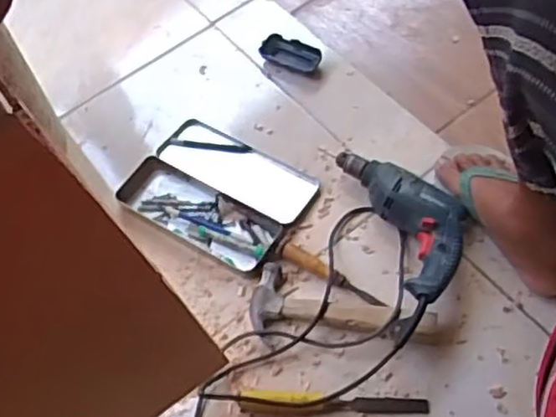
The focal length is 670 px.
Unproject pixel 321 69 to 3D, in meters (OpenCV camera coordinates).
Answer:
(0.076, -0.239, 1.148)

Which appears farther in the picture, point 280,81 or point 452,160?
point 280,81

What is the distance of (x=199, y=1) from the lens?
1.245 m

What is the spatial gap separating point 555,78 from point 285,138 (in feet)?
1.926

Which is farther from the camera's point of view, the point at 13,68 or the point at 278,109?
the point at 278,109

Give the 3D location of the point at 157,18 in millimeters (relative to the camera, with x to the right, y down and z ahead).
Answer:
(-221, -347, 1234)

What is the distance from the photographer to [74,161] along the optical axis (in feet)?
3.844

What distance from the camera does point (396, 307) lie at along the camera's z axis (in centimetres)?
89.1

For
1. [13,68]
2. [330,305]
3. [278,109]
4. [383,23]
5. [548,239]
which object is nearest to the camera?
[548,239]

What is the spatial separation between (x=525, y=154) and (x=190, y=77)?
0.698m

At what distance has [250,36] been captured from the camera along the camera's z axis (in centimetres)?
120.9

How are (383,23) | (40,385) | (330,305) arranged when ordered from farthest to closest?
(383,23)
(330,305)
(40,385)

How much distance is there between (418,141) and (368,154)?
83 millimetres

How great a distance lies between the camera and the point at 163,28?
123.8cm

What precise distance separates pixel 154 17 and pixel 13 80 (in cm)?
32.7

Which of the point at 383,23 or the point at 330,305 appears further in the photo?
the point at 383,23

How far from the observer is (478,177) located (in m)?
0.952

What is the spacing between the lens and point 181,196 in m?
1.045

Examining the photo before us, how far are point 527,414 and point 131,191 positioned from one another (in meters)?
0.659

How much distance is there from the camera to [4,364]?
72.5 centimetres

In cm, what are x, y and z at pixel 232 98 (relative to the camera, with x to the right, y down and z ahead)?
(-7.9, -19.2, 116.7)

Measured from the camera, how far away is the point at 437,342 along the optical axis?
87.9 cm

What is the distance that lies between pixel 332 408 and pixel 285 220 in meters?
0.285
